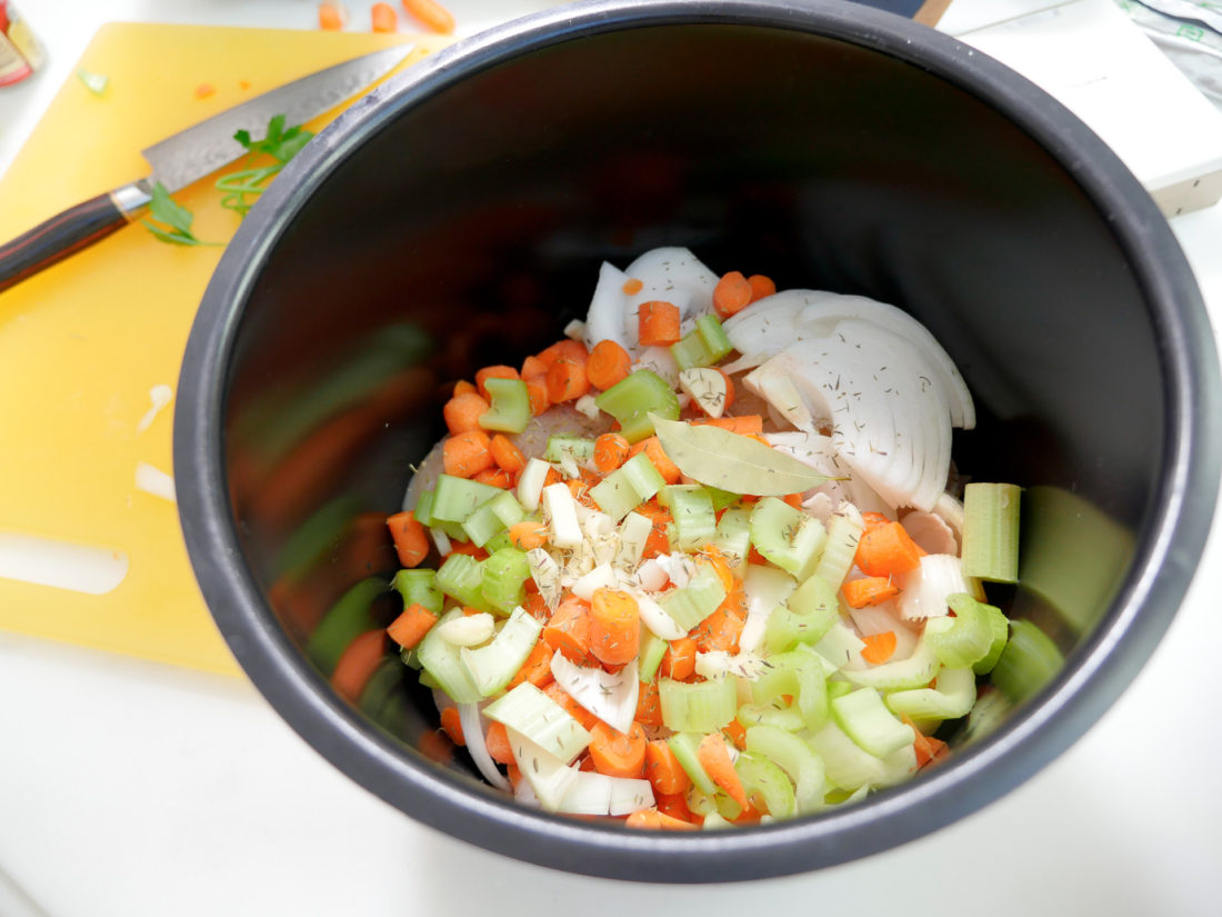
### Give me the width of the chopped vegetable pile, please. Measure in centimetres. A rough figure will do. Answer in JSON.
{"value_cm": 20}

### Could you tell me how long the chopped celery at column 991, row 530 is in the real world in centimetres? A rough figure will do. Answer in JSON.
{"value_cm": 3}

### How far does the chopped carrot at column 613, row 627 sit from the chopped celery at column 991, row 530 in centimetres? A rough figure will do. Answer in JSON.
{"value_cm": 12}

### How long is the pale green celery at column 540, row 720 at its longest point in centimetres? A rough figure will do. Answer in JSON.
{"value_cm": 3}

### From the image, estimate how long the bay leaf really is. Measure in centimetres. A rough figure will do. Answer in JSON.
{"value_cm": 5}

